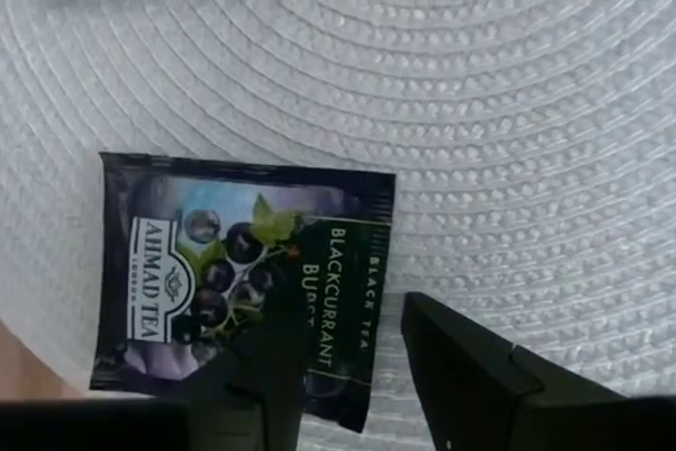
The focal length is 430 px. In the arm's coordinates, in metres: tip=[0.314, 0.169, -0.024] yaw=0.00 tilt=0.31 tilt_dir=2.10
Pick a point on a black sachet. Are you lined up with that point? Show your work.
Black sachet: at (241, 303)
Spot straight below the gripper: (364, 308)
Error right in the picture ≈ -0.026 m
Error up in the picture ≈ 0.005 m
Picture right, in the arm's axes = (cos(yaw), sin(yaw)) = (cos(0.00), sin(0.00)) = (1.000, 0.000)
Picture up, in the arm's axes = (-sin(yaw), cos(yaw)) = (0.000, 1.000)
Move = error right * picture right + error up * picture up = -0.026 * (1.000, 0.000) + 0.005 * (0.000, 1.000) = (-0.026, 0.005) m
Target = tip + move = (0.314, 0.169) + (-0.026, 0.005) = (0.288, 0.174) m
Distance to move = sqrt((-0.026)^2 + 0.005^2) = 0.026 m
Lined up (within 0.02 m)? 0.026 >= 0.02, so no
